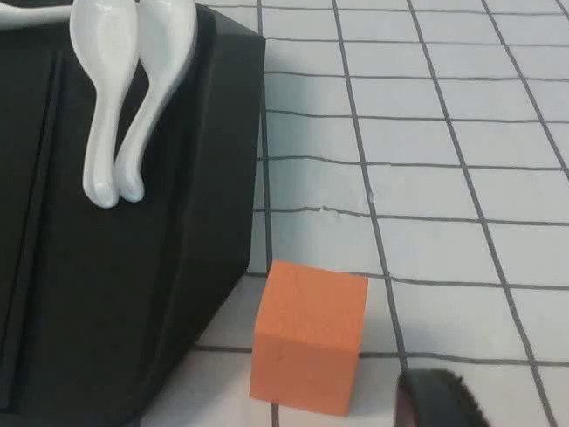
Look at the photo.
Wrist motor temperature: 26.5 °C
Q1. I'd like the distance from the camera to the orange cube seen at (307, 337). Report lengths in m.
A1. about 0.274 m

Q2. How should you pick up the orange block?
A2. Grip it gently by two opposite sides.

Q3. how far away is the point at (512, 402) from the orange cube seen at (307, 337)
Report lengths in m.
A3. about 0.093 m

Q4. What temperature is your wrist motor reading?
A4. My wrist motor is reading 26.5 °C.

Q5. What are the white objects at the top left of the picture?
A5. They are white spoons.

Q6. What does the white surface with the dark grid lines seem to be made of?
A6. Ceramic tiles

